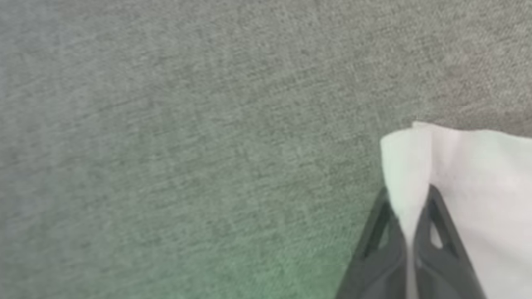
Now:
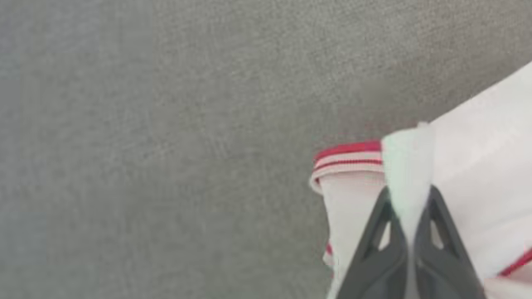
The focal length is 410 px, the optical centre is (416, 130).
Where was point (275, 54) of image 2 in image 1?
out of view
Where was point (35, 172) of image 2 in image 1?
out of view
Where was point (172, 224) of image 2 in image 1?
out of view
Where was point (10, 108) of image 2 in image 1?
out of view
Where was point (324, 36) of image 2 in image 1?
out of view
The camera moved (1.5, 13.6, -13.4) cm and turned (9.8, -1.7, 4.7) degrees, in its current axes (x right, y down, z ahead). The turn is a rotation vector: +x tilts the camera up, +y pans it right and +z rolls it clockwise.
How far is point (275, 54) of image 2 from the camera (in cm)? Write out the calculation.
Same point in image 1: out of view, so can't triangulate
Depth ~ 23.1 cm
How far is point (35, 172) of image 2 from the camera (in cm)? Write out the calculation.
Same point in image 1: out of view, so can't triangulate
Depth ~ 22.5 cm
